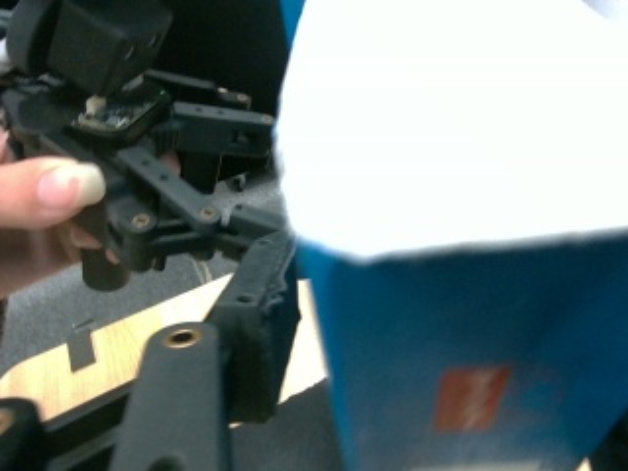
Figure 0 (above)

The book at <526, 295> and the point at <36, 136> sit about 17.0 cm from each other.
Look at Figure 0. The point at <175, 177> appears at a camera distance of 16.5 cm.
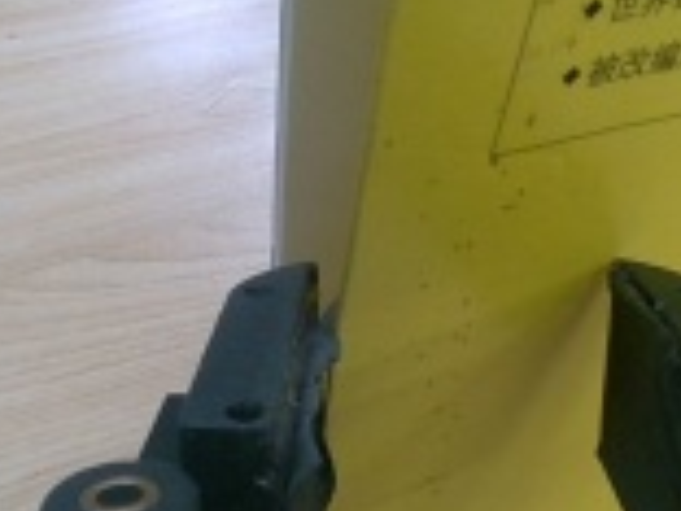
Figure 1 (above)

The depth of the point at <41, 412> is 20.8 cm.
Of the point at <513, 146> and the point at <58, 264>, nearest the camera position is the point at <513, 146>.
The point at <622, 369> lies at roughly 9.3 cm from the camera.
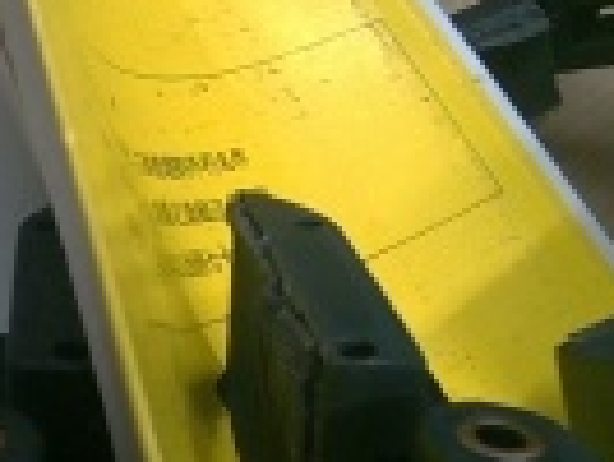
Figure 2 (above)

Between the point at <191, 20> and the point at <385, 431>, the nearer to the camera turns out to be the point at <385, 431>.
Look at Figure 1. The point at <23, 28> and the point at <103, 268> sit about 13.1 cm from each other.
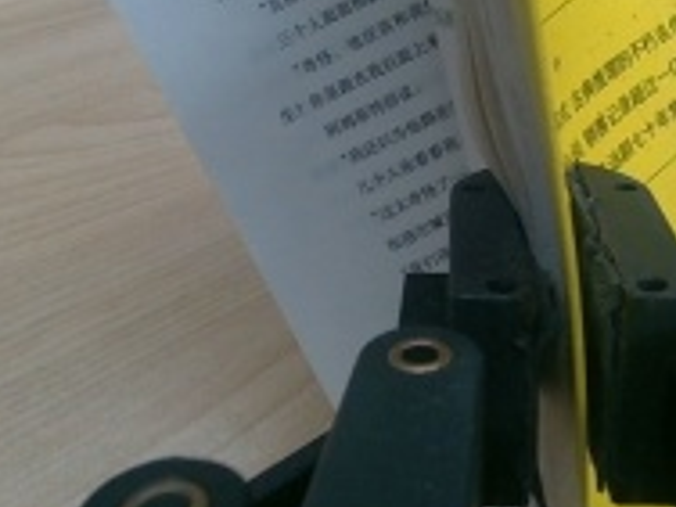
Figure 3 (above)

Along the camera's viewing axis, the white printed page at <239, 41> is 13.0 cm out.
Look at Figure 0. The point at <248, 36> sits 127.1 cm from the camera.
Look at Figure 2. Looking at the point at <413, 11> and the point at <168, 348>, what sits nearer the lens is the point at <168, 348>.
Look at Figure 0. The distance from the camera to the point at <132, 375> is 39.8 cm.
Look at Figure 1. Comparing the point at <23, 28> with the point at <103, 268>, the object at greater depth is the point at <23, 28>.
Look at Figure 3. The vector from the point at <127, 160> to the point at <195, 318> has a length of 5.9 cm.
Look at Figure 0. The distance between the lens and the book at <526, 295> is 3.9 cm.
